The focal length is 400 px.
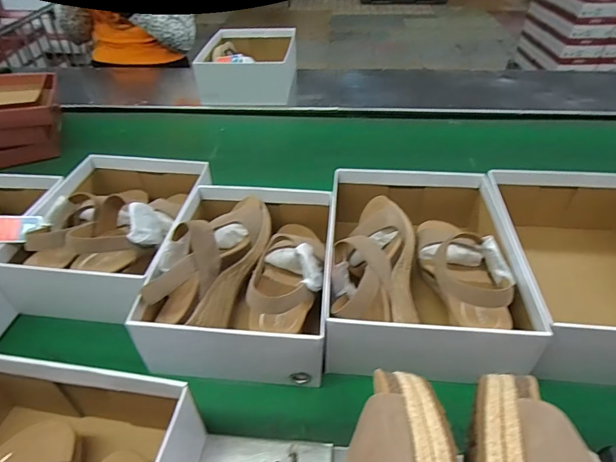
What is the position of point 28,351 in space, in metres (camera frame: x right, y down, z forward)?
(-0.388, 0.167, 0.555)

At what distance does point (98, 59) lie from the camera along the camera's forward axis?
1.435m

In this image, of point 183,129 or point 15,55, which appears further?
point 15,55

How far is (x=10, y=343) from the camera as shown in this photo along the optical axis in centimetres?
54.0

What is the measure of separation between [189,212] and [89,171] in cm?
23.2

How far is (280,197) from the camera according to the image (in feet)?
2.040

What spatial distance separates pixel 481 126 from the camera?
0.951 meters

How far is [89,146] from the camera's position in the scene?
0.937m

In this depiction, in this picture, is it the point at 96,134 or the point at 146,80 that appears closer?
the point at 96,134

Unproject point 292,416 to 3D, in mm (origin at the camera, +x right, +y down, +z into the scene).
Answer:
(-18, 215, 462)

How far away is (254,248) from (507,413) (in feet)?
1.289

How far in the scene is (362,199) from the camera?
0.653m

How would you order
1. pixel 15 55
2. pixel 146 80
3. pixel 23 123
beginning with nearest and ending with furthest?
1. pixel 23 123
2. pixel 146 80
3. pixel 15 55

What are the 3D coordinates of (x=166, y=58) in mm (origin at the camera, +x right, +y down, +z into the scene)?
(-509, -620, 1437)

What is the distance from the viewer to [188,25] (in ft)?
4.478

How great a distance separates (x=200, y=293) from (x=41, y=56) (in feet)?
7.916

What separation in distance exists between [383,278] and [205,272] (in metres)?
0.217

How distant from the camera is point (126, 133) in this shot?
3.295 ft

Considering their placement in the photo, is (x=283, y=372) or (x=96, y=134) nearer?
(x=283, y=372)

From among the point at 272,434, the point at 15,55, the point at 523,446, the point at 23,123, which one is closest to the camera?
the point at 523,446

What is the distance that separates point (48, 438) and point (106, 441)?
5.4cm

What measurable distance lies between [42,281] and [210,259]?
0.926 ft

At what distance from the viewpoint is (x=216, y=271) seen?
0.504m
